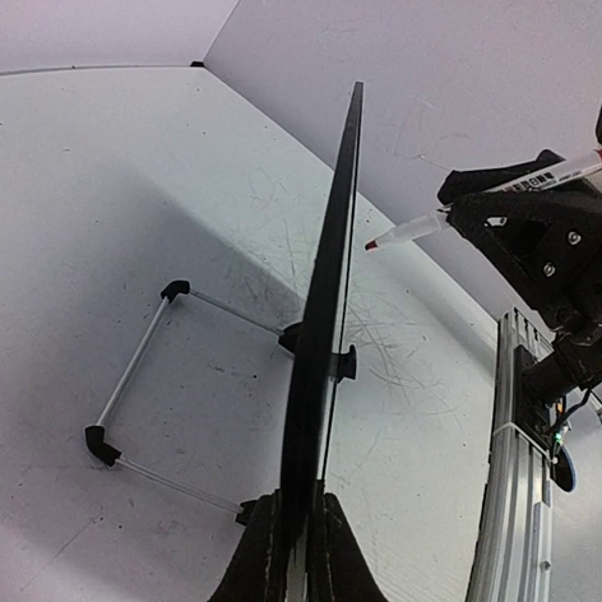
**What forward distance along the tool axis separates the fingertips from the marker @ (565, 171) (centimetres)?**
~12.2cm

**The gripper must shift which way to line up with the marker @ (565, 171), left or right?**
Right

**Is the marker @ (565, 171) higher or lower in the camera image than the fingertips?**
Higher

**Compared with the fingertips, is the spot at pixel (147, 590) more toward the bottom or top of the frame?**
Bottom

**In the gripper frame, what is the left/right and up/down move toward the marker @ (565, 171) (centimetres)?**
12.6cm to the right and 6.1cm up

